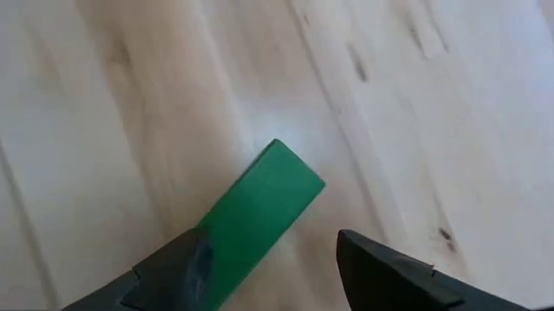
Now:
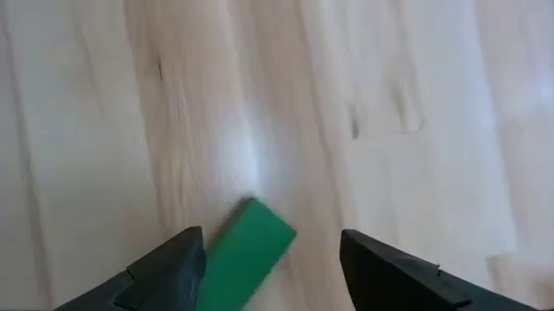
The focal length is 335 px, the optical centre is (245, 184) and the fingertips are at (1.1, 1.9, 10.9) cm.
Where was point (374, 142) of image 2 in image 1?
[386, 81]
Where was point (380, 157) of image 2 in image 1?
[397, 96]
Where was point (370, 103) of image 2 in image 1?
[374, 38]
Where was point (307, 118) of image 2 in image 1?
[301, 70]
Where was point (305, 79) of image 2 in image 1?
[291, 27]
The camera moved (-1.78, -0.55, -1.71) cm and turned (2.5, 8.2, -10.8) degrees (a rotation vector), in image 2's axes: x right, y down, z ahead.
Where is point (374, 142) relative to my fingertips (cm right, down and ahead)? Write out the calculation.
In image 1: (386, 81)
Lens distortion: small
With the camera's turn undone = (386, 81) rotated by (-2.5, -8.2, 10.8) degrees = (346, 124)
Shift in x = 346 - 374 = -28 px
Pixels from centre = 346 - 245 = 101 px
Depth = (focal length × move right - pixels from centre × move ahead) / shift = (335 × (-1.78) - 101 × (-1.71)) / (-28) = (-596.3 - (-172.71)) / (-28) = -423.59 / (-28) = 15.1 cm
Right of the camera = (x - centre x) × depth / focal length = (374 - 245) × 15.1 / 335 = 5.8 cm
Down from the camera = (y - centre y) × depth / focal length = (142 - 184) × 15.1 / 335 = -1.9 cm
From the fingertips = (right, down, depth) - fingertips = (5.8, -1.9, 15.1) - (1.1, 1.9, 10.9) = (4.7, -3.8, 4.2) cm
Between the fingers? no
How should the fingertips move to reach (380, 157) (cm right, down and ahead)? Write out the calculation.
In image 1: (397, 96)
Lens distortion: small
With the camera's turn undone = (397, 96) rotated by (-2.5, -8.2, 10.8) degrees = (353, 139)
Shift in x = 353 - 380 = -27 px
Pixels from centre = 353 - 245 = 108 px
Depth = (focal length × move right - pixels from centre × move ahead) / shift = (335 × (-1.78) - 108 × (-1.71)) / (-27) = (-596.3 - (-184.68)) / (-27) = -411.62 / (-27) = 15.2 cm
Right of the camera = (x - centre x) × depth / focal length = (380 - 245) × 15.2 / 335 = 6.1 cm
Down from the camera = (y - centre y) × depth / focal length = (157 - 184) × 15.2 / 335 = -1.2 cm
From the fingertips = (right, down, depth) - fingertips = (6.1, -1.2, 15.2) - (1.1, 1.9, 10.9) = (5.0, -3.1, 4.3) cm
Between the fingers? no
